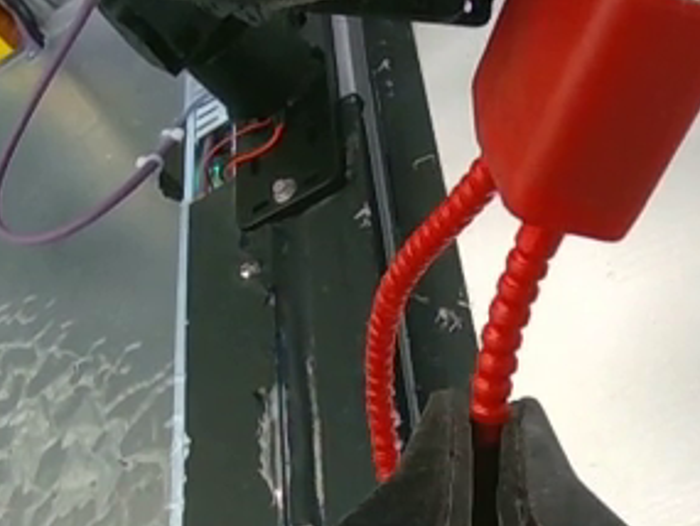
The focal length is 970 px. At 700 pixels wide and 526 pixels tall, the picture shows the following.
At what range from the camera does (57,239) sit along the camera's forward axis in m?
0.673

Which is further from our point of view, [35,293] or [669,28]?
[35,293]

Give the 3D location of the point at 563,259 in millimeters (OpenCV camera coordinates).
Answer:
(95, -2, 418)

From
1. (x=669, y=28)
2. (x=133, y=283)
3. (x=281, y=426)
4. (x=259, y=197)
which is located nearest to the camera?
(x=669, y=28)

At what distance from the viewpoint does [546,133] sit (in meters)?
0.104

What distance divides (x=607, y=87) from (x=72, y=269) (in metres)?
0.579

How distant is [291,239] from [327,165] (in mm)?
45

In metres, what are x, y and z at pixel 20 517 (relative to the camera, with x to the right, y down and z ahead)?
(-0.173, 0.136, 0.537)

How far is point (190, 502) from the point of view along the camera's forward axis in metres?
0.464

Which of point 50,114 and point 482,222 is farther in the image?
point 50,114

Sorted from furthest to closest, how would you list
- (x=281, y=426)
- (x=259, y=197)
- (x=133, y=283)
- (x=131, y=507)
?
1. (x=133, y=283)
2. (x=259, y=197)
3. (x=131, y=507)
4. (x=281, y=426)

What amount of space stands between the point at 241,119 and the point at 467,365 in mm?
243

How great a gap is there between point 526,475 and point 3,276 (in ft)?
2.093

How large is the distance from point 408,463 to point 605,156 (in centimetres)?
4.1

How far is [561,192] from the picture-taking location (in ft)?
0.353

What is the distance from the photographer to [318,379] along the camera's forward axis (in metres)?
0.462

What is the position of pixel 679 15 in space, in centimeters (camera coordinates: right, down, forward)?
(3.3, -2.5, 9.4)

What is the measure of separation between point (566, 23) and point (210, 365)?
427 millimetres

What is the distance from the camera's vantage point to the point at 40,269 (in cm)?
66.7

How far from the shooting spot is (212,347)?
0.517 meters

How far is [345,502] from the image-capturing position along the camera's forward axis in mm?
416

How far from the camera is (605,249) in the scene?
16.04 inches
